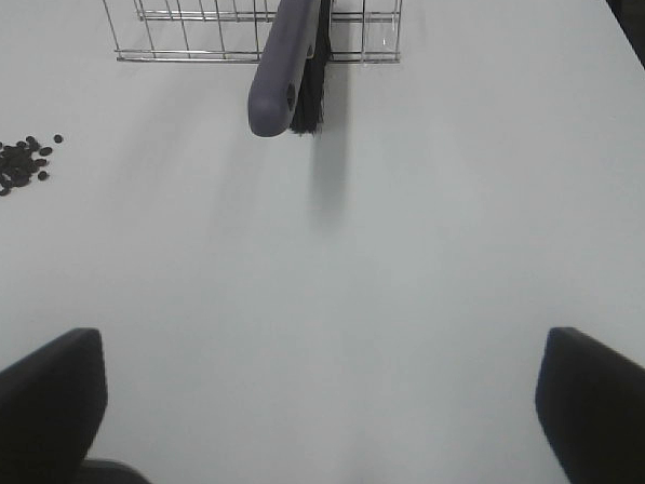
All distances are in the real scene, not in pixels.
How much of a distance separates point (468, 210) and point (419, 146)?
81 millimetres

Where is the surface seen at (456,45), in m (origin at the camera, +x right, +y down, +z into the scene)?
(0.144, -0.211, 0.578)

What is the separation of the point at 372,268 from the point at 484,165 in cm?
14.9

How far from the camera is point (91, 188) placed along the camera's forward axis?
45.6 centimetres

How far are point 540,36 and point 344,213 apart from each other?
332 millimetres

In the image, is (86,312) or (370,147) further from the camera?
(370,147)

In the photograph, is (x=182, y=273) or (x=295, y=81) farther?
(x=182, y=273)

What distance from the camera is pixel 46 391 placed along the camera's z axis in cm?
9.7

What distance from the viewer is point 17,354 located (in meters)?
0.367

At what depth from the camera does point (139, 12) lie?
619 mm

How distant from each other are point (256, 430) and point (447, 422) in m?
0.117

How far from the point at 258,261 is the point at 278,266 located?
1.6 centimetres

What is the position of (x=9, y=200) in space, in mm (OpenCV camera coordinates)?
(-257, -34, 448)

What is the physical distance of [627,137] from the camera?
49.0cm

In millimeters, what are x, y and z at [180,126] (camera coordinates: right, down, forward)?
(-132, -107, 502)

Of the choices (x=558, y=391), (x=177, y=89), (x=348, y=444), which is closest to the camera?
(x=558, y=391)

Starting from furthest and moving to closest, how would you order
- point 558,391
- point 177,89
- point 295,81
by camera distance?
point 177,89, point 295,81, point 558,391

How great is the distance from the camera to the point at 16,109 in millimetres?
515

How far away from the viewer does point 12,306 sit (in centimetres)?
38.9

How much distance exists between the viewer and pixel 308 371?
35.8 centimetres

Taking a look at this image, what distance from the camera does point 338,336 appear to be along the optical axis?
0.372 m

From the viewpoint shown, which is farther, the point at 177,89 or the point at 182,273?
the point at 177,89

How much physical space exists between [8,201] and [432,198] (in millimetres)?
349
